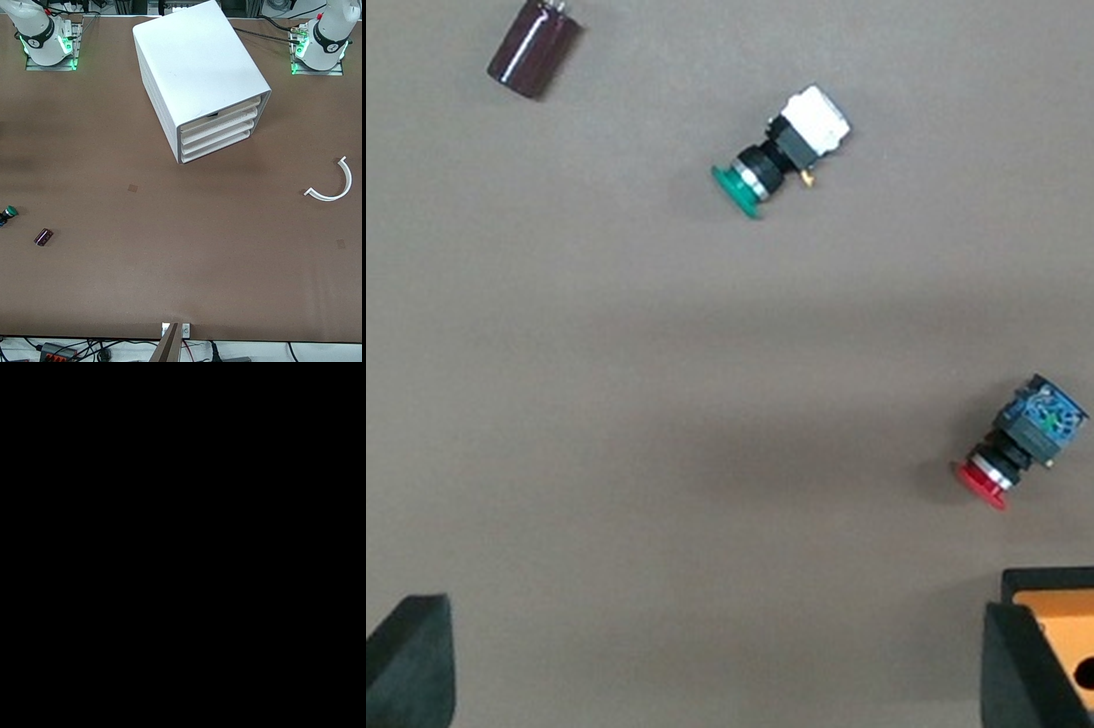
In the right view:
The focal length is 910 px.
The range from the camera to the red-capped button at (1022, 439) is 0.520 metres.
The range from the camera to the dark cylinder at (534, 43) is 0.492 metres.
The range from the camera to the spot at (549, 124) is 0.524 metres.
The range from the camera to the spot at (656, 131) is 0.521 metres.
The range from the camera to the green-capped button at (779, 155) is 0.496 metres.
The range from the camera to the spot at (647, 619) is 0.592 metres.
